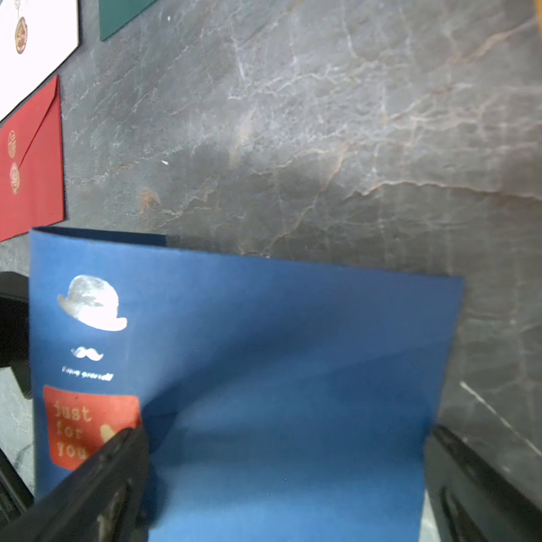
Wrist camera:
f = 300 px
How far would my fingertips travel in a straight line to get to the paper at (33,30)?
The distance from the fingertips to the paper at (33,30) is 37.4 centimeters.
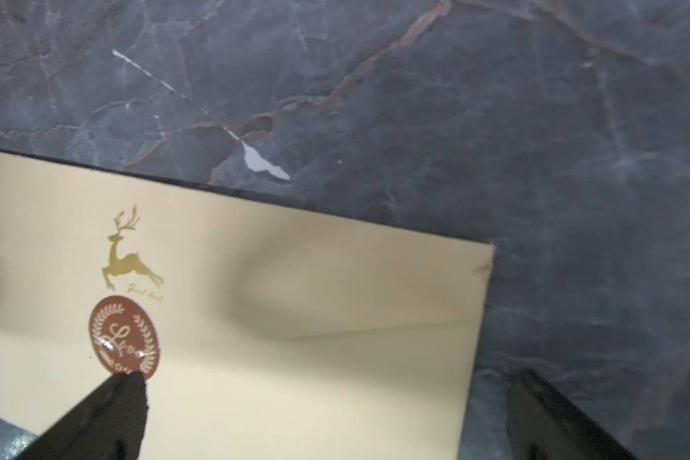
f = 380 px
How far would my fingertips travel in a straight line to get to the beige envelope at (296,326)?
The distance from the fingertips to the beige envelope at (296,326) is 2.2 centimeters.
